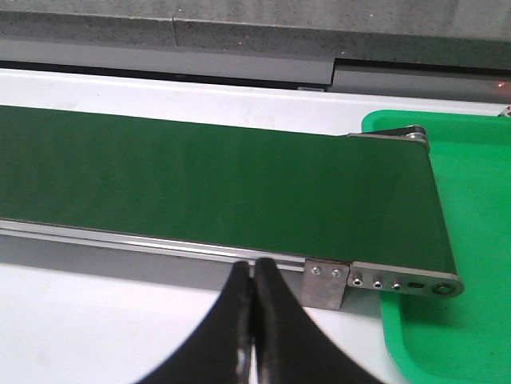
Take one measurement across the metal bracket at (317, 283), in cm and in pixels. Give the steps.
Real size ≈ 3.3 cm
Endpoints: (303, 282), (345, 287)
Size in the image = √((345 - 303)² + (287 - 282)²) = 42 px
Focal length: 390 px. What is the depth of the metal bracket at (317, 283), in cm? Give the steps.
Distance from the camera = focal length × real size / size in the image = 390 × 3.3 / 42 = 30.6 cm
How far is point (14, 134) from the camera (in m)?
0.394
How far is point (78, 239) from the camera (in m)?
0.317
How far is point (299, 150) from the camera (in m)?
0.378
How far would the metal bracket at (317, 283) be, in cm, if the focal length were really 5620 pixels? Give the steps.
Distance from the camera = focal length × real size / size in the image = 5620 × 3.3 / 42 = 441.6 cm
